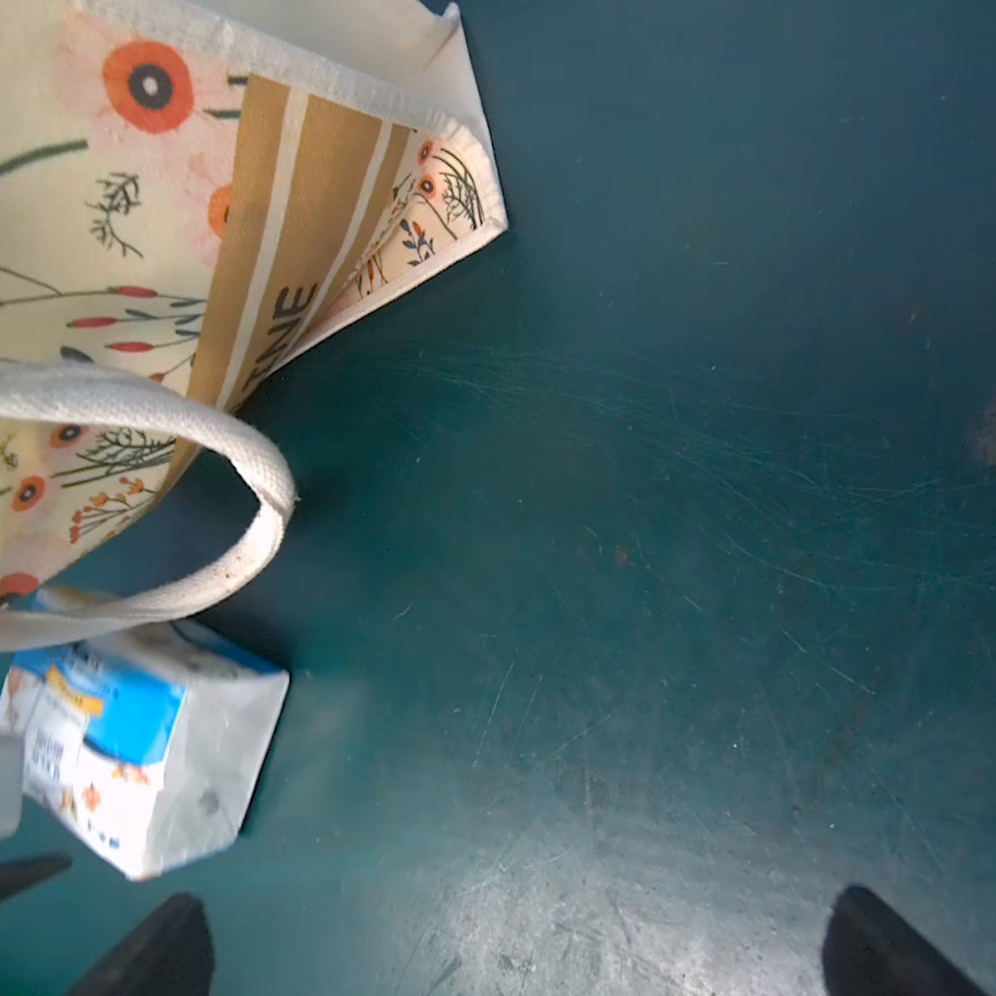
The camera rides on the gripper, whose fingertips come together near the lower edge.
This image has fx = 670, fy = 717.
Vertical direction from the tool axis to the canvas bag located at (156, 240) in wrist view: Up
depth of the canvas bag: 21.1 cm
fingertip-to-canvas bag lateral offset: 11.1 cm left
